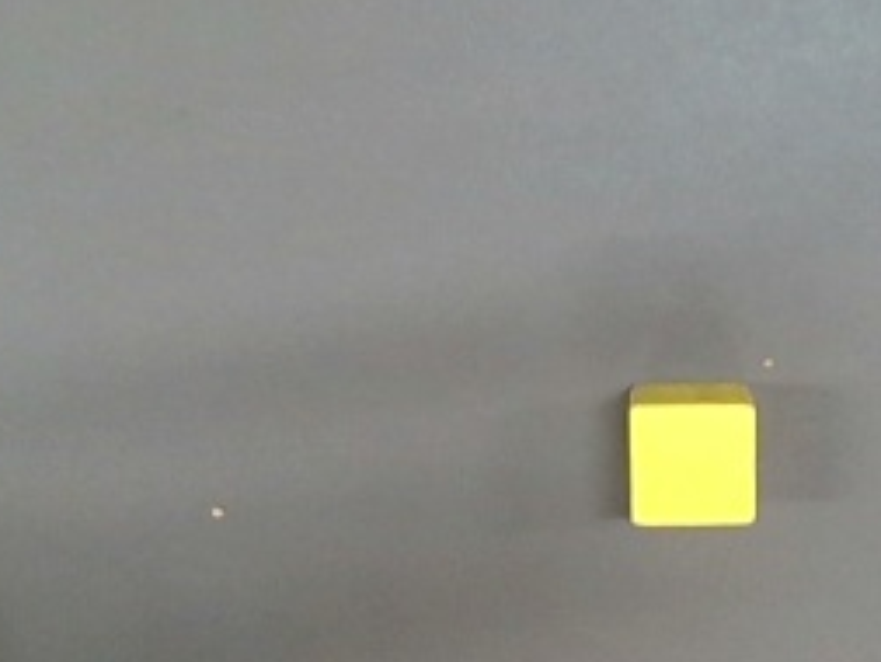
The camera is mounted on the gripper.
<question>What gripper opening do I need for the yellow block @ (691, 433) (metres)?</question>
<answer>0.048 metres</answer>
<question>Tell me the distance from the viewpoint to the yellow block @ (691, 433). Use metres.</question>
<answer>0.532 metres</answer>
